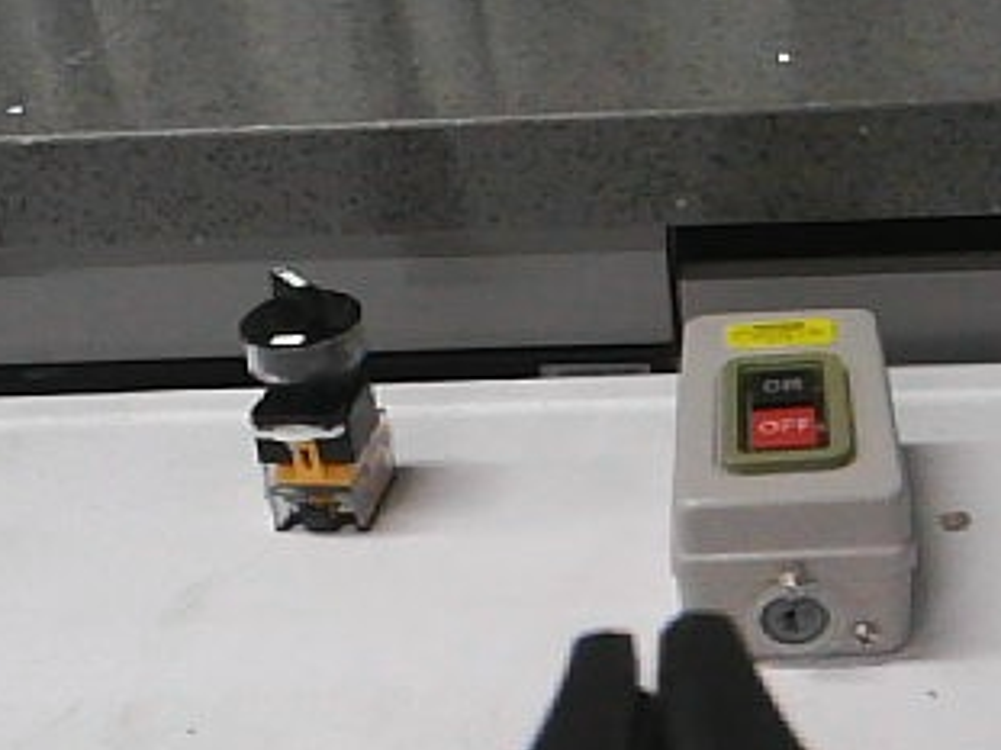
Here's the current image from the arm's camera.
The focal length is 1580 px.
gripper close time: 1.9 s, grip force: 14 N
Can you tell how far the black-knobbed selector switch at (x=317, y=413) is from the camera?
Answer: 44.7cm from the camera.
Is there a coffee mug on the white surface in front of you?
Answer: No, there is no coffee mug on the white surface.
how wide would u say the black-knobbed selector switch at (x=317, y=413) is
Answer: Just about 3.5cm.
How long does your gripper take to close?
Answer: My gripper takes 1.9 s to close.
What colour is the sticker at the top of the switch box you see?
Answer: The sticker is yellow.
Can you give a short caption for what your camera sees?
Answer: A rotary selector switch and a push-button power switch box sit on a white surface in front of a robot gripper.
